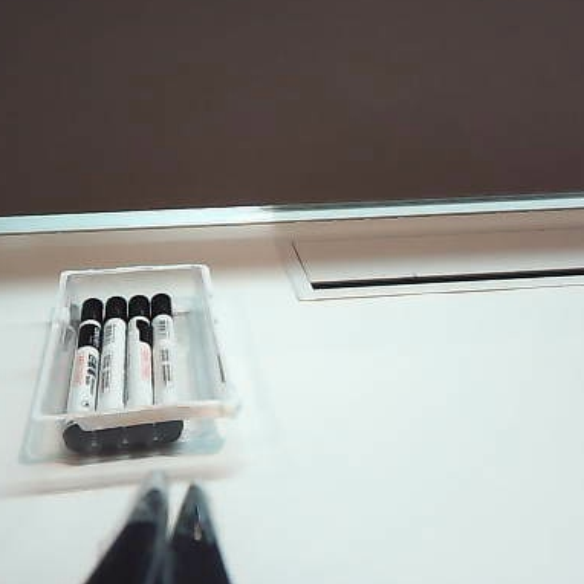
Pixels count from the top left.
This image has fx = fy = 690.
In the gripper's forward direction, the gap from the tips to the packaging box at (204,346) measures 282 mm.
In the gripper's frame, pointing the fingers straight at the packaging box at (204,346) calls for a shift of 16 mm left and 192 mm down.
